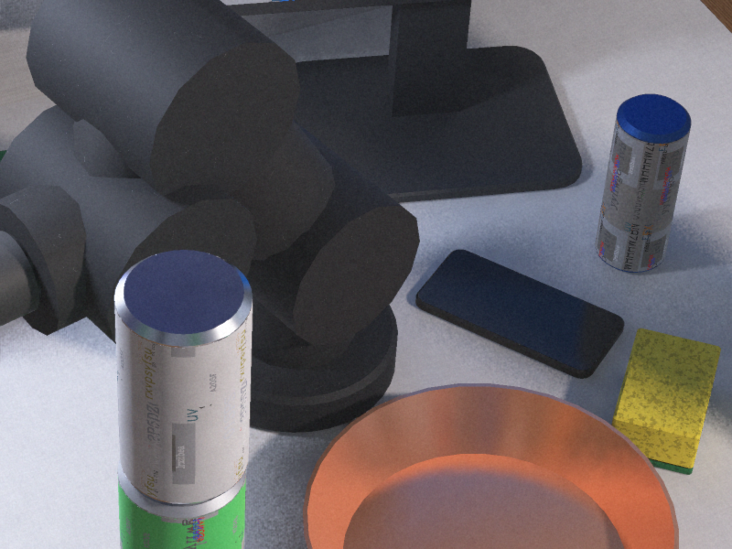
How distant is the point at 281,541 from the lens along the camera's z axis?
4.877 ft

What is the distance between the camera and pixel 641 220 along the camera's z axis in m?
1.647

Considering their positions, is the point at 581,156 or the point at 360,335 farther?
the point at 581,156

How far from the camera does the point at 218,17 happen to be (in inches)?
50.74

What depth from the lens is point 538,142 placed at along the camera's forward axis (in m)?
1.775

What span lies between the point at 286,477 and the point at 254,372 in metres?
0.075

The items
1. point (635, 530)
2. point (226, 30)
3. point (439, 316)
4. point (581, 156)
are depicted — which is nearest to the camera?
point (226, 30)

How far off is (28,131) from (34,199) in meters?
0.054

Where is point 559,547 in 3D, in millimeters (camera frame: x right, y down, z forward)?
(126, 178, 1490)

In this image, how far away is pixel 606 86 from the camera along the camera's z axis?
72.67 inches

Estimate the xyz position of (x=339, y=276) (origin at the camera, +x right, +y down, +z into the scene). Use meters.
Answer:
(-0.017, 0.001, 1.472)

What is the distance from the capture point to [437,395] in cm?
153.1

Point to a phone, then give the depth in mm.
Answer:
(521, 313), 1640 mm

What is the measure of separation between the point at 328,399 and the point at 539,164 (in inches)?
12.61

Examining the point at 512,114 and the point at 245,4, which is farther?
the point at 512,114

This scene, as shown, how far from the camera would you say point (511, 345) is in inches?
63.76

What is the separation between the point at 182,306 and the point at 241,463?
0.362ft

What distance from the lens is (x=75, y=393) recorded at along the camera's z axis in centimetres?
157.1
